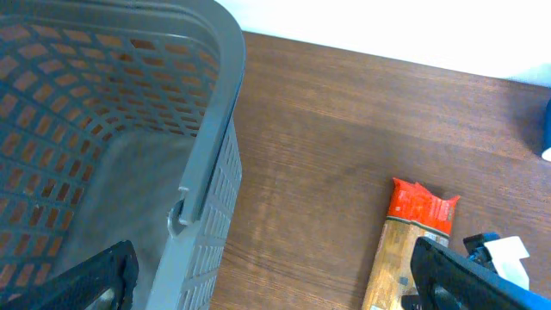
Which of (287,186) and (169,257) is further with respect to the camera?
(287,186)

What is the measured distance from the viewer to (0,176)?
0.981 ft

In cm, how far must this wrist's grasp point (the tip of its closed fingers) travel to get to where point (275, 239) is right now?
34.5

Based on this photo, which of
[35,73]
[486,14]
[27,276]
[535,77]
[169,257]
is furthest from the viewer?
[535,77]

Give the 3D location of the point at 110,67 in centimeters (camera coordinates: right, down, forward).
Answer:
(-19.2, -10.2, 31.9)

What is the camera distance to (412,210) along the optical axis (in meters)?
0.396

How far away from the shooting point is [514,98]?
0.478 meters

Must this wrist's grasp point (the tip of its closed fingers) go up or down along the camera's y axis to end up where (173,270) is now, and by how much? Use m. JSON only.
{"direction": "down", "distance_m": 0.033}

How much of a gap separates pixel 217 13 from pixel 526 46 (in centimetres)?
48.8

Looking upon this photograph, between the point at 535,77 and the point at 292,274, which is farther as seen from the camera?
the point at 535,77

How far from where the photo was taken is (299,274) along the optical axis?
1.336 feet

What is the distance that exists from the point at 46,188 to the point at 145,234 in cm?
14.1

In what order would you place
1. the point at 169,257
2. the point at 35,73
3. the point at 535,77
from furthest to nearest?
the point at 535,77 > the point at 35,73 > the point at 169,257

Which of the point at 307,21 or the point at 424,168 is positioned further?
the point at 307,21

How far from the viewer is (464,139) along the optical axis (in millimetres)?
460

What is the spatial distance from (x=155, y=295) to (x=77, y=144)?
0.344 meters

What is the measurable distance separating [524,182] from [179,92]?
0.523 m

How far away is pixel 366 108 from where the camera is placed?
493mm

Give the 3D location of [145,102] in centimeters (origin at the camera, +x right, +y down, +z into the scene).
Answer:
(-17.9, -7.3, 37.9)

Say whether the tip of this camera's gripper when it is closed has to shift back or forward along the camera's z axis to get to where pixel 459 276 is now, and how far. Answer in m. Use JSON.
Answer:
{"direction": "back", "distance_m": 0.024}

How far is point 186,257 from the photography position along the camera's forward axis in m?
0.164

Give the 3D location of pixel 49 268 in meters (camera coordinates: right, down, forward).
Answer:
(-0.322, 0.159, 0.391)

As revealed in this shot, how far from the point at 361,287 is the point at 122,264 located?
0.383 m

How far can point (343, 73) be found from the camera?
521 millimetres

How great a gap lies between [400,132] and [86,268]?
1.580 ft

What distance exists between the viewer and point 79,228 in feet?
1.391

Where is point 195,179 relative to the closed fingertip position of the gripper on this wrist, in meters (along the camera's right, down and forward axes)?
(-0.049, -0.019, 0.076)
